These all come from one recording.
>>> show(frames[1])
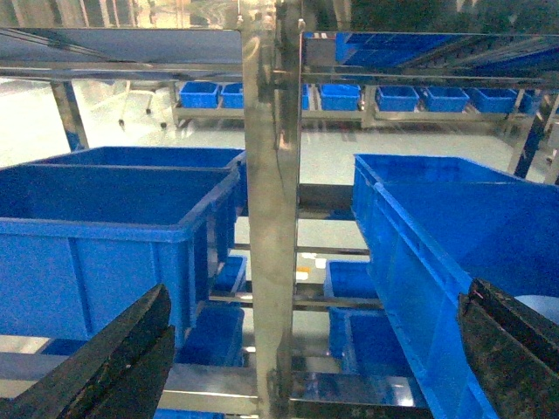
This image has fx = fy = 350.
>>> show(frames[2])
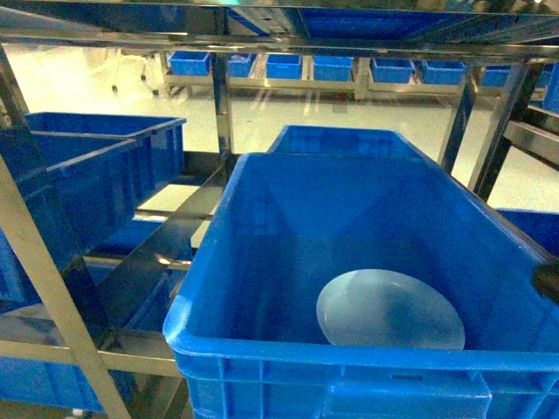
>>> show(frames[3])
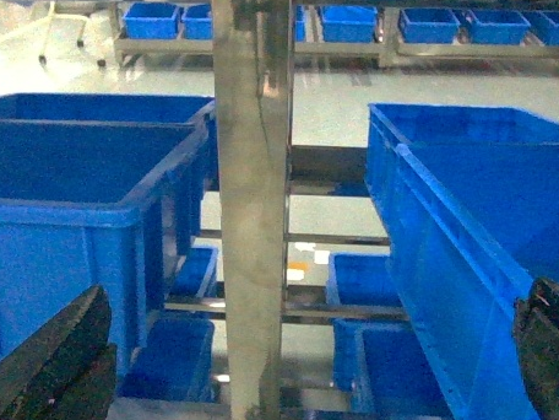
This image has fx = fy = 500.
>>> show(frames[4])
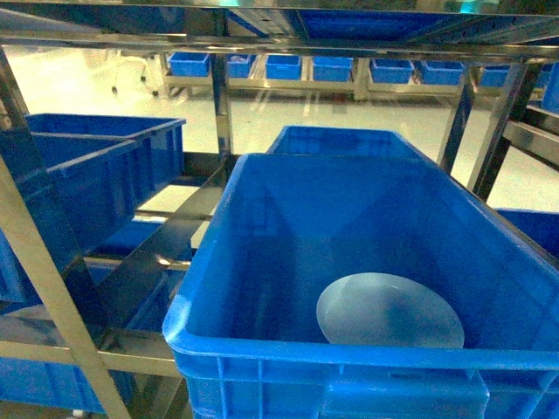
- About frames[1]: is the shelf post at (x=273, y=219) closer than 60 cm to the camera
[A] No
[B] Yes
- B
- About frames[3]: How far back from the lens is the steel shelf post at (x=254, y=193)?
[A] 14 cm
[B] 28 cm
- B
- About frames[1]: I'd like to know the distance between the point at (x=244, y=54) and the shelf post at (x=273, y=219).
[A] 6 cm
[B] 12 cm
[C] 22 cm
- B
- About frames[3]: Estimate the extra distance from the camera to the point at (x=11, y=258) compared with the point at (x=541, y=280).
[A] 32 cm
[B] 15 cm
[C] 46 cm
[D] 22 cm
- A
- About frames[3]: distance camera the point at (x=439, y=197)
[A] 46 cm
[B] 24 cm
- A
